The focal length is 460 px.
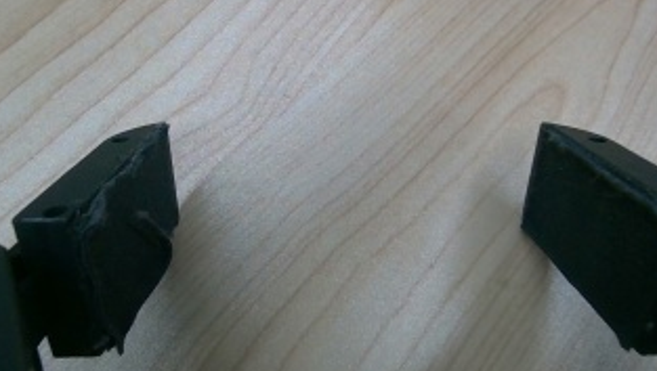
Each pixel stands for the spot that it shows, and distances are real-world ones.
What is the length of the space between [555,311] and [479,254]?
18 millimetres

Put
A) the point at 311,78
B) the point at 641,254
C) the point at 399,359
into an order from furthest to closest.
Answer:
the point at 311,78 > the point at 399,359 > the point at 641,254

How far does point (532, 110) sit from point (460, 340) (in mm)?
59

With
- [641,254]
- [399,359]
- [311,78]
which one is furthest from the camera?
[311,78]

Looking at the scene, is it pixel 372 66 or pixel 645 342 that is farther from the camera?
pixel 372 66

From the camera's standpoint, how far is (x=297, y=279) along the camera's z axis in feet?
0.313

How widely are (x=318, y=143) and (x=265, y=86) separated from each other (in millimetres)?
21

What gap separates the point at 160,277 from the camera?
8.8cm

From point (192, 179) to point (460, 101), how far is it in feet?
0.222

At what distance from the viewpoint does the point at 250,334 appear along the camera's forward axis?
0.299 feet

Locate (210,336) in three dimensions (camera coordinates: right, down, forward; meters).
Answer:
(-0.023, 0.030, 0.091)

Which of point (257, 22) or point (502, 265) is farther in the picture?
point (257, 22)

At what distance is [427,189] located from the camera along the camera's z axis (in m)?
0.104

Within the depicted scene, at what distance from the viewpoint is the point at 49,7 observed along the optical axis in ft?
0.396

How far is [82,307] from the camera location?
62 mm

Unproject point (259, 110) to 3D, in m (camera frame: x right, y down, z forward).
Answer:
(-0.017, -0.019, 0.110)

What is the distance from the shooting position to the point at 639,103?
4.50 inches

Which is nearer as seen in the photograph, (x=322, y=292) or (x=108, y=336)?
(x=108, y=336)

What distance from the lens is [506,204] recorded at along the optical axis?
0.103 meters

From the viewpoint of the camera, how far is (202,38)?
0.118 meters

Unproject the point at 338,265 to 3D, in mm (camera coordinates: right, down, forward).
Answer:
(2, 17, 97)

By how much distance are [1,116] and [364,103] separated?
0.293ft

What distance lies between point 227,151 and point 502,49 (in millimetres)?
77
